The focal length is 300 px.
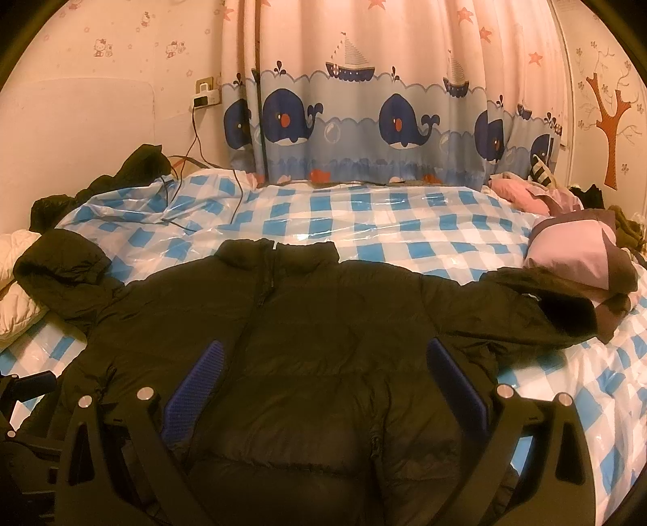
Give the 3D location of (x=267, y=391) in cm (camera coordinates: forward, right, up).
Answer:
(20.1, -4.8, -9.1)

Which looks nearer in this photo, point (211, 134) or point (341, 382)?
point (341, 382)

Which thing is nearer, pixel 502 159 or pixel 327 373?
pixel 327 373

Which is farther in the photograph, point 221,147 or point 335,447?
point 221,147

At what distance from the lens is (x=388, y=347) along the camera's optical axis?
0.815ft

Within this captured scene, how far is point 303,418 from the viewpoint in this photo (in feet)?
0.593

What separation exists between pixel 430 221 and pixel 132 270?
55.2cm

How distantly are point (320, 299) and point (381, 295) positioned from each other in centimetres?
7.3

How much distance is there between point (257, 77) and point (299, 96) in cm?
16.3

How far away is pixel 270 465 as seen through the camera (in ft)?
0.486

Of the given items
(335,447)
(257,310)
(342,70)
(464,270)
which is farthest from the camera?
(342,70)

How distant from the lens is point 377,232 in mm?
481

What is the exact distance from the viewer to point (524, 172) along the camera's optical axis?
0.890 meters

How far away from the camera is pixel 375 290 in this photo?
1.083 feet

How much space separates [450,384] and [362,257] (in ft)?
1.151

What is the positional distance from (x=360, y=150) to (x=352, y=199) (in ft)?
1.218

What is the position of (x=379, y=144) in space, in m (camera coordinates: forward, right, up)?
(0.816, 0.167, 0.433)

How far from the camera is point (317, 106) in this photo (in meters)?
0.745

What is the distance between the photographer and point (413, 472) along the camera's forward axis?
151mm

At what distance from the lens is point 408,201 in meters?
0.549

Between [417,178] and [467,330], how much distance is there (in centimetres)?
74.5

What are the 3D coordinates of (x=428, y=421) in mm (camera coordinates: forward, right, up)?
(178, 76, -110)

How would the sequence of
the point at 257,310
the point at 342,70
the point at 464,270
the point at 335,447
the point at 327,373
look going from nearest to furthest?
the point at 335,447 → the point at 327,373 → the point at 257,310 → the point at 464,270 → the point at 342,70
